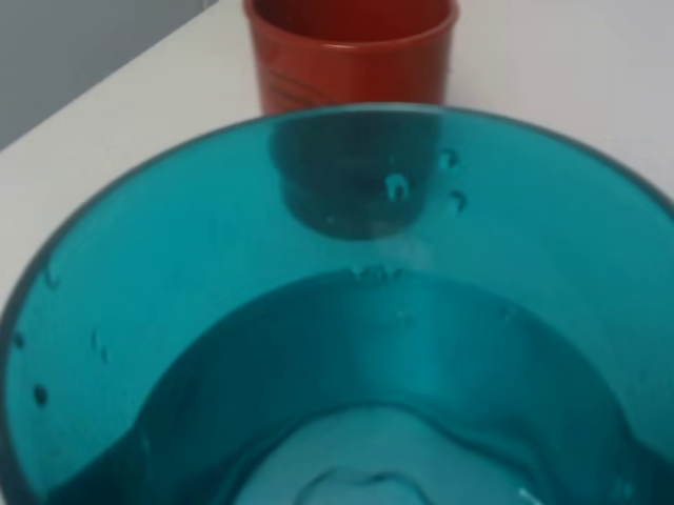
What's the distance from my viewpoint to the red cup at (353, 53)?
It's 245 mm away.

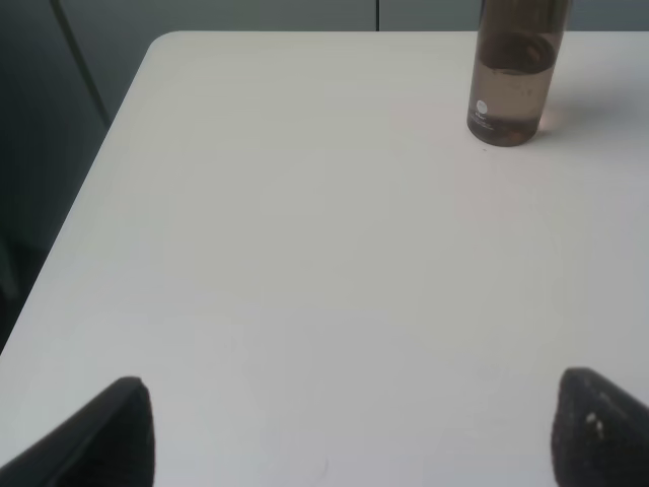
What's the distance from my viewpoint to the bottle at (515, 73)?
It's 481 mm away.

